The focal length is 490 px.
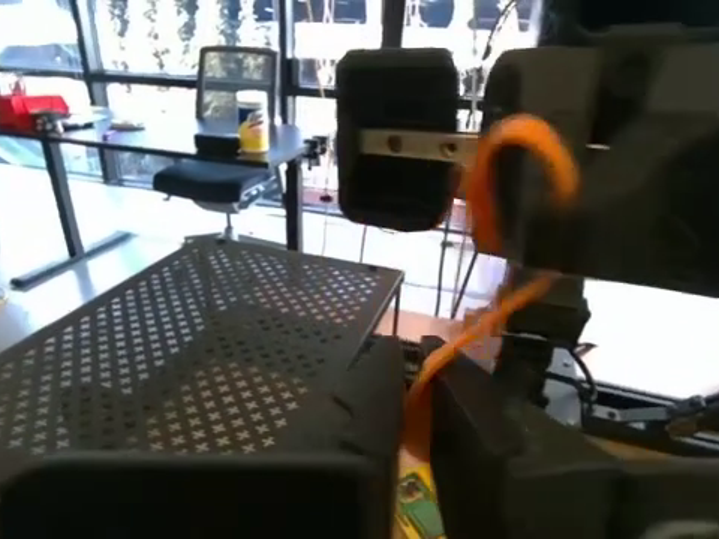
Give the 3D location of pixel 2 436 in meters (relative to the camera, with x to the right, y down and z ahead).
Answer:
(-0.198, 0.092, 0.265)

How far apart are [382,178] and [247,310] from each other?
0.250 meters

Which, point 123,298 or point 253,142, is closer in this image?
point 123,298

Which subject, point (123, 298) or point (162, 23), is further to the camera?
point (162, 23)

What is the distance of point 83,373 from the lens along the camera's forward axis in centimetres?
31.9

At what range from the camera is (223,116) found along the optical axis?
2360mm

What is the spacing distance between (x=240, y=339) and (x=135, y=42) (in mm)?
3681

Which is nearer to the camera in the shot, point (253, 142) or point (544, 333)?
point (544, 333)

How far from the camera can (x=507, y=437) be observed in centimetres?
6.2

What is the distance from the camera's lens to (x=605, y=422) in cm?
49.2

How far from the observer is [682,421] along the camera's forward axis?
1.542 ft

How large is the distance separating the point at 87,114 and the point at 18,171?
7.655 ft

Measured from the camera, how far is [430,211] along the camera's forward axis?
181 millimetres

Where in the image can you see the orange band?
[429,367]

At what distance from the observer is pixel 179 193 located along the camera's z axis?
2.393 metres

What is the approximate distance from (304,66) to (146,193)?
5.559ft

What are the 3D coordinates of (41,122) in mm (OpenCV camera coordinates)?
(-1375, -637, 2087)

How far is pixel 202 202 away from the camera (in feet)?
7.815
